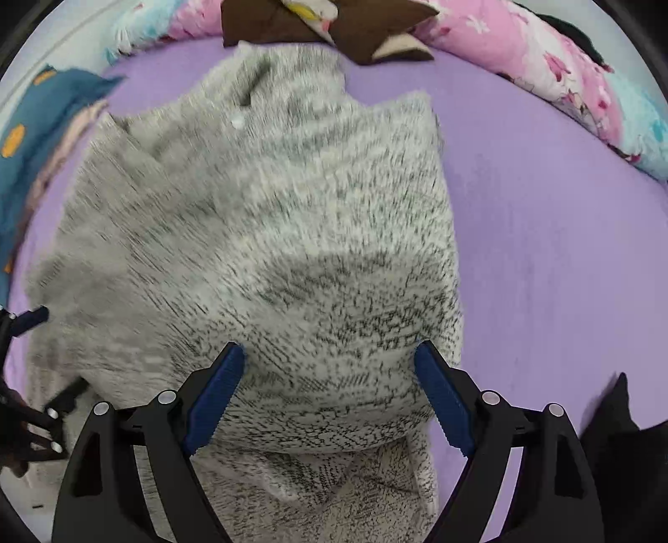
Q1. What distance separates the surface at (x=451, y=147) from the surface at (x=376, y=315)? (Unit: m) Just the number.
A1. 0.231

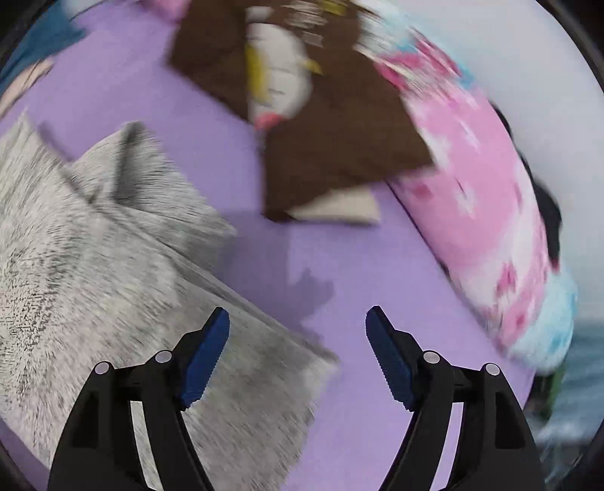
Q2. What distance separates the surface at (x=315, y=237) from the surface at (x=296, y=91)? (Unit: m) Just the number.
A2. 0.160

